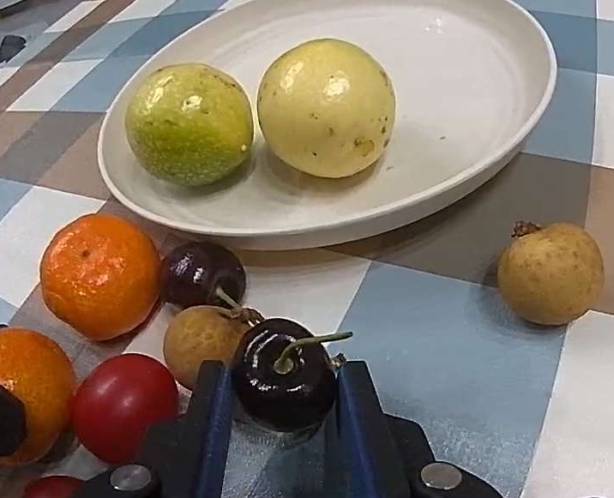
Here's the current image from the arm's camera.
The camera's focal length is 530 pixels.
Would you say the point at (45,231) is behind the point at (582,155), depth-wise, from the camera's view?
Answer:
yes
Could you estimate how far the point at (35,426) is from the camera? Reply in plain English.
Answer:
The point at (35,426) appears at a camera distance of 13.9 centimetres.
I'm trying to tell which is farther from the camera, the point at (509,52) or the point at (457,267). Reply in plain English.
Answer:
Depth comparison of the point at (509,52) and the point at (457,267): the farther is the point at (509,52).
So how far away from us is the point at (237,207) in this picture? Reply in plain English.
Answer:
The range from the camera to the point at (237,207) is 21.9 centimetres.
How far is the point at (523,62) from where the picture was taken? Reply in plain English.
Answer:
Seen from the camera, the point at (523,62) lies at a depth of 22.0 centimetres.
